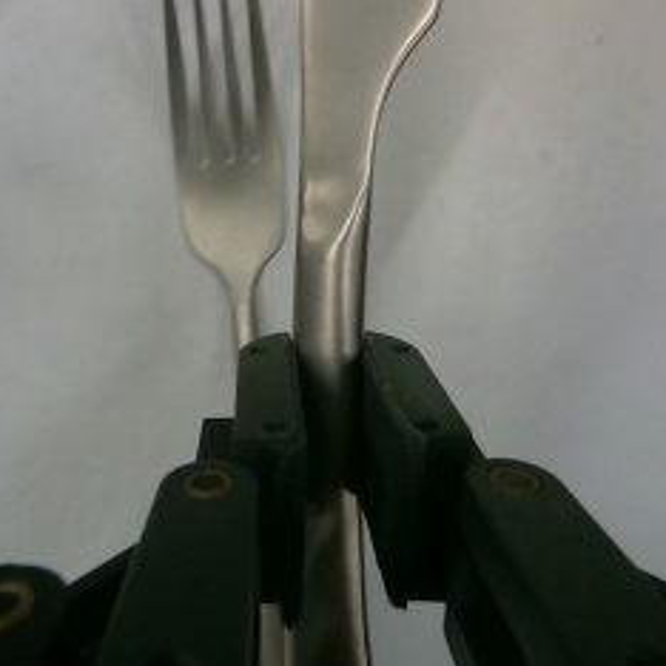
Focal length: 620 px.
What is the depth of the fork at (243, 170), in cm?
14.2
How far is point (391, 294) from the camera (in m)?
0.141
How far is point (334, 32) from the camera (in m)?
0.089
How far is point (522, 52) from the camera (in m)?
0.144
